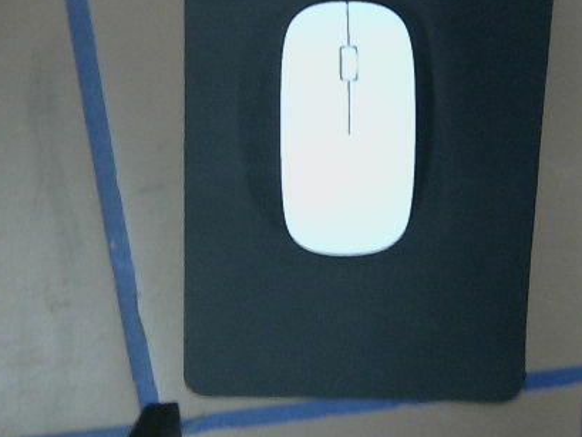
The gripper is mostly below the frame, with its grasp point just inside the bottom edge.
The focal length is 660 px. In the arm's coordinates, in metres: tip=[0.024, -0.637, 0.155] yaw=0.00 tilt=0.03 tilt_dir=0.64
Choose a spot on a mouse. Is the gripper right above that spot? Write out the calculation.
Mouse: pixel (346, 118)
Where the gripper would land: (348, 273)
Gap right in the picture ≈ -0.001 m
Gap up in the picture ≈ 0.074 m
Picture right, in the arm's axes = (cos(yaw), sin(yaw)) = (cos(0.00), sin(0.00)) = (1.000, 0.000)
Picture up, in the arm's axes = (-sin(yaw), cos(yaw)) = (0.000, 1.000)
Move = gap right × picture right + gap up × picture up = -0.001 × (1.000, 0.000) + 0.074 × (0.000, 1.000) = (-0.001, 0.074) m
Goal = tip + move = (0.024, -0.637) + (-0.001, 0.074) = (0.023, -0.563) m
Distance to move = √((-0.001)² + 0.074²) = 0.074 m
Lined up (within 0.02 m)? 0.074 ≥ 0.02, so no
